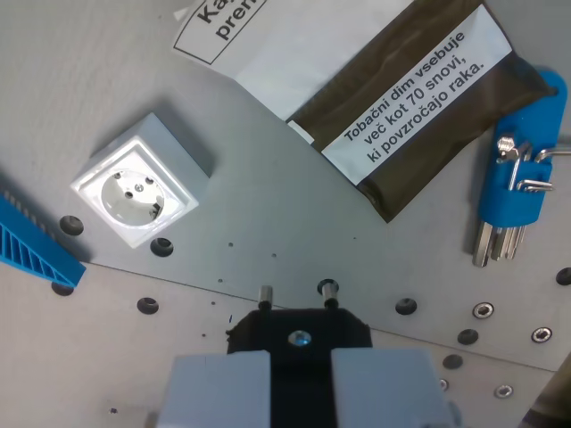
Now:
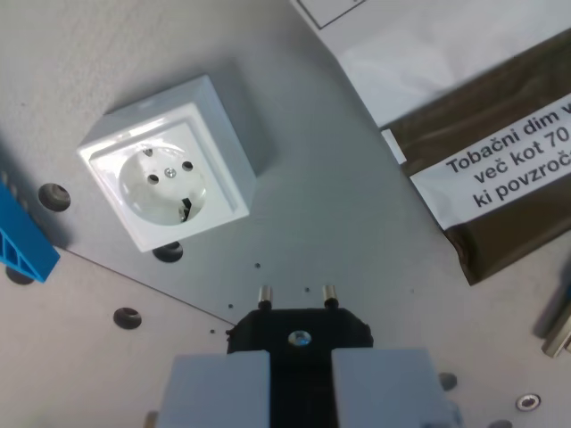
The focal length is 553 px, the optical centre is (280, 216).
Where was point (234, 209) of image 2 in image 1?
[186, 203]
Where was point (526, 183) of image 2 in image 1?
[401, 136]
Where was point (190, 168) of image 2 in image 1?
[151, 181]
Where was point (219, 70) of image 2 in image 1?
[159, 107]
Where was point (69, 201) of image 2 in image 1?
[82, 226]
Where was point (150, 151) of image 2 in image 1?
[118, 175]
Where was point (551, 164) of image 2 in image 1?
[416, 118]
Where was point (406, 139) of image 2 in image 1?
[308, 124]
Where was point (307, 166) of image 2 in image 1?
[243, 161]
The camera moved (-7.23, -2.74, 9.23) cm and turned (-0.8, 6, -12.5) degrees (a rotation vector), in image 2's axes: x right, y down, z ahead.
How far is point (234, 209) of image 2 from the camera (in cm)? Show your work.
Same point in image 1: (186, 203)
Lens distortion: small
Corrected for the turn = (186, 203) rotated by (0.8, -6, 12.5) degrees = (132, 168)
Disparity in x = 132 - 234 = -102 px
Pixels from centre = 132 - 280 = -148 px
Depth = (focal length * move right - pixels from centre * move ahead) / disparity = (553 * (-7.23) - (-148) * 9.23) / (-102) = (-3998.19 - (-1366.04)) / (-102) = -2632.15 / (-102) = 25.8 cm
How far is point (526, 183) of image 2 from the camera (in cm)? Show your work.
Same point in image 1: (401, 136)
Lens distortion: small
Corrected for the turn = (401, 136) rotated by (0.8, -6, 12.5) degrees = (357, 151)
Disparity in x = 357 - 526 = -169 px
Pixels from centre = 357 - 280 = 77 px
Depth = (focal length * move right - pixels from centre * move ahead) / disparity = (553 * (-7.23) - 77 * 9.23) / (-169) = (-3998.19 - 710.71) / (-169) = -4708.9 / (-169) = 27.9 cm
